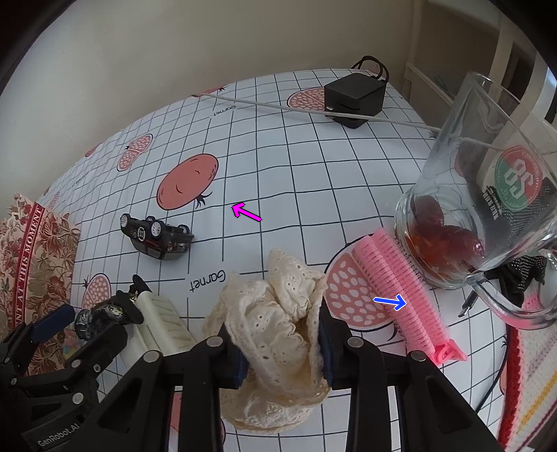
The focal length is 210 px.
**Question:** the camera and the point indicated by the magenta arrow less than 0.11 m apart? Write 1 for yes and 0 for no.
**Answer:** 0

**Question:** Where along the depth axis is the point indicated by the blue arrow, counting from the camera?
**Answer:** Approximately 0.101 m.

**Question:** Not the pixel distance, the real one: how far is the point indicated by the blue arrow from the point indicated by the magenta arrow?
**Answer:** Around 0.136 m, point to point.

